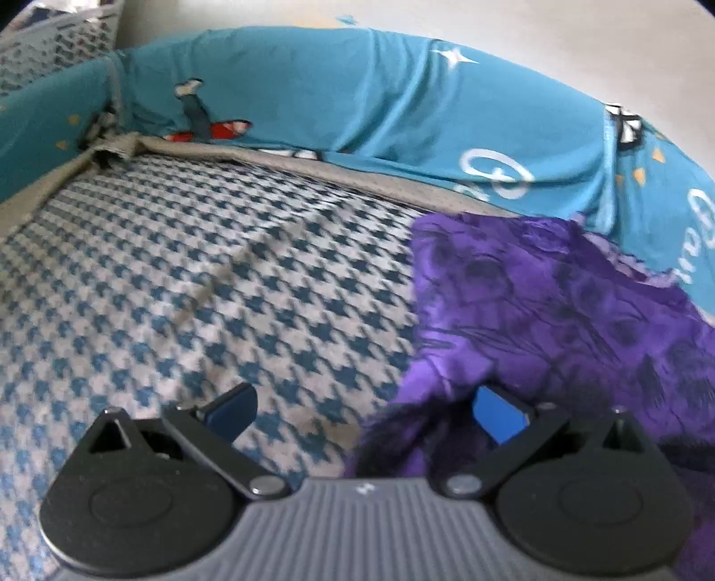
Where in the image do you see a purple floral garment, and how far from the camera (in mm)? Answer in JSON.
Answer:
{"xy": [558, 313], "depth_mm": 199}

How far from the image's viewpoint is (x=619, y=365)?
0.18 metres

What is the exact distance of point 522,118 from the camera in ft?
0.91

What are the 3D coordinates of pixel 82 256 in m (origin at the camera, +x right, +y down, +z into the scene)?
(-0.242, -0.045, 0.206)

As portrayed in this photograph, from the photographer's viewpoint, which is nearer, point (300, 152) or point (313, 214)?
point (313, 214)

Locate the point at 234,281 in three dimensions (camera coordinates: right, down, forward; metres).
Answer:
(-0.090, -0.019, 0.217)

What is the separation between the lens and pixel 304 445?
153mm

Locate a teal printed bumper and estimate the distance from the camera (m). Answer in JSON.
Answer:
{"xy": [357, 90], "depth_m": 0.303}

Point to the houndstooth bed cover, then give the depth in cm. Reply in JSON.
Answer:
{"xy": [223, 291], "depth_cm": 20.9}

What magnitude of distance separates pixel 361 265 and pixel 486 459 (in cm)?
19.1

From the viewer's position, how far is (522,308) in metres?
0.20

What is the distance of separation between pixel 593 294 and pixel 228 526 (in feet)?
0.83

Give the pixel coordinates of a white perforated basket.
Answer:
(53, 40)

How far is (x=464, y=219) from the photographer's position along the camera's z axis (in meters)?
0.27

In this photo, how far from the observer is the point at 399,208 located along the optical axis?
31.0cm

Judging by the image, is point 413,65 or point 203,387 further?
point 413,65

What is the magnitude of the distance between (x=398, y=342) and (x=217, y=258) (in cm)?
14.0

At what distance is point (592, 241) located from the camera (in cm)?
27.0

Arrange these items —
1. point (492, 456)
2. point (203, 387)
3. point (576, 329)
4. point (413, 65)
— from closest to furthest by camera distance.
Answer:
point (492, 456)
point (203, 387)
point (576, 329)
point (413, 65)

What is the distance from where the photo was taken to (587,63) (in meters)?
0.27

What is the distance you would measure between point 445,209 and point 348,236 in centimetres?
10.4
